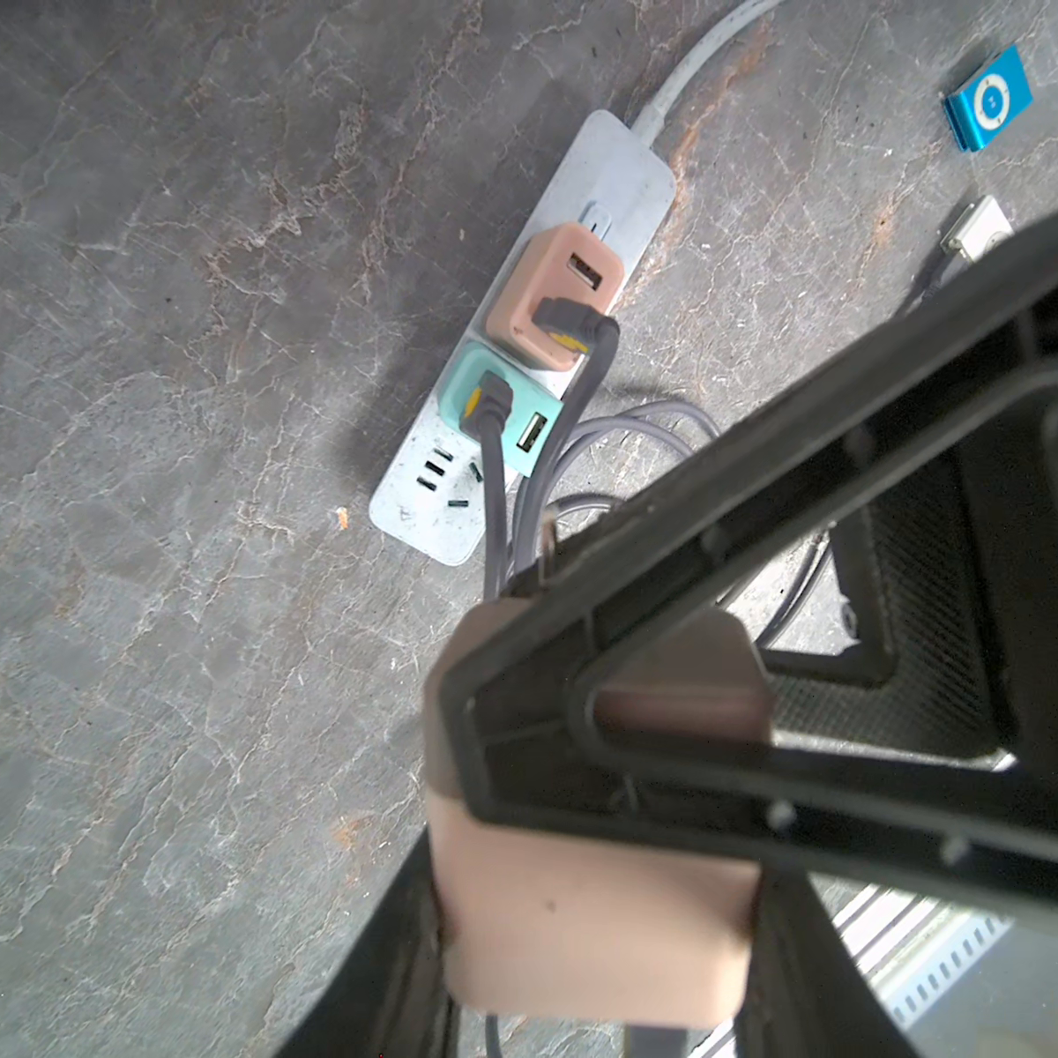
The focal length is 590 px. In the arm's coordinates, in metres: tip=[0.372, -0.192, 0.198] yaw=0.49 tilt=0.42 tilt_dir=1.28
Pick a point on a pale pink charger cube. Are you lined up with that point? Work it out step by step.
Pale pink charger cube: at (586, 915)
Going straight down, the gripper lands at: (590, 847)
Error right in the picture ≈ -0.007 m
Error up in the picture ≈ 0.007 m, ignoring height (the point only appears below the landing spot because of the viewpoint)
Picture right, in the arm's axes = (cos(yaw), sin(yaw)) = (cos(0.49), sin(0.49)) = (0.882, 0.471)
Picture up, in the arm's axes = (-sin(yaw), cos(yaw)) = (-0.471, 0.882)
Move = error right × picture right + error up × picture up = -0.007 × (0.882, 0.471) + 0.007 × (-0.471, 0.882) = (-0.009, 0.003) m
Target = tip + move = (0.372, -0.192) + (-0.009, 0.003) = (0.363, -0.189) m
Length of the move = √((-0.009)² + 0.003²) = 0.009 m
Lined up (within 0.02 m)? 0.009 < 0.02, so yes
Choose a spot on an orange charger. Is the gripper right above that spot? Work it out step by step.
Orange charger: at (531, 265)
Going straight down, the gripper lands at: (590, 847)
Error right in the picture ≈ 0.017 m, ignoring height (the point only appears left of the landing spot because of the viewpoint)
Error up in the picture ≈ 0.106 m
Picture right, in the arm's axes = (cos(yaw), sin(yaw)) = (cos(0.49), sin(0.49)) = (0.882, 0.471)
Picture up, in the arm's axes = (-sin(yaw), cos(yaw)) = (-0.471, 0.882)
Move = error right × picture right + error up × picture up = 0.017 × (0.882, 0.471) + 0.106 × (-0.471, 0.882) = (-0.035, 0.101) m
Target = tip + move = (0.372, -0.192) + (-0.035, 0.101) = (0.337, -0.091) m
Length of the move = √((-0.035)² + 0.101²) = 0.107 m
Lined up (within 0.02 m)? 0.107 ≥ 0.02, so no
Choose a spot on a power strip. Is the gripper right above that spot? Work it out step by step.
Power strip: at (628, 170)
Going straight down, the gripper lands at: (590, 847)
Error right in the picture ≈ 0.064 m
Error up in the picture ≈ 0.148 m
Picture right, in the arm's axes = (cos(yaw), sin(yaw)) = (cos(0.49), sin(0.49)) = (0.882, 0.471)
Picture up, in the arm's axes = (-sin(yaw), cos(yaw)) = (-0.471, 0.882)
Move = error right × picture right + error up × picture up = 0.064 × (0.882, 0.471) + 0.148 × (-0.471, 0.882) = (-0.013, 0.161) m
Target = tip + move = (0.372, -0.192) + (-0.013, 0.161) = (0.359, -0.031) m
Length of the move = √((-0.013)² + 0.161²) = 0.162 m
Lined up (within 0.02 m)? 0.162 ≥ 0.02, so no
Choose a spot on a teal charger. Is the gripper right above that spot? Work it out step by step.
Teal charger: at (458, 371)
Going straight down, the gripper lands at: (590, 847)
Error right in the picture ≈ -0.007 m
Error up in the picture ≈ 0.075 m
Picture right, in the arm's axes = (cos(yaw), sin(yaw)) = (cos(0.49), sin(0.49)) = (0.882, 0.471)
Picture up, in the arm's axes = (-sin(yaw), cos(yaw)) = (-0.471, 0.882)
Move = error right × picture right + error up × picture up = -0.007 × (0.882, 0.471) + 0.075 × (-0.471, 0.882) = (-0.041, 0.063) m
Target = tip + move = (0.372, -0.192) + (-0.041, 0.063) = (0.331, -0.129) m
Length of the move = √((-0.041)² + 0.063²) = 0.075 m
Lined up (within 0.02 m)? 0.075 ≥ 0.02, so no
